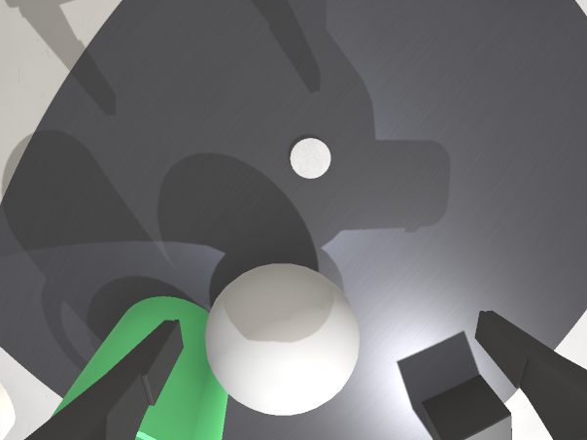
the cube near <468, 417> distance from lens:
17.9cm
the ball near <282, 339> distance to camera:
12.2cm
distance from camera to the spot at pixel <441, 386>:
20.7cm
deeper of the mug near <187, 388> and the spot at pixel <7, 354>:
the spot at pixel <7, 354>
depth reading for the coin near <310, 157>:
16.8cm
depth at the spot at pixel <228, 245>:
17.8cm
depth of the spot at pixel <462, 78>:
16.3cm
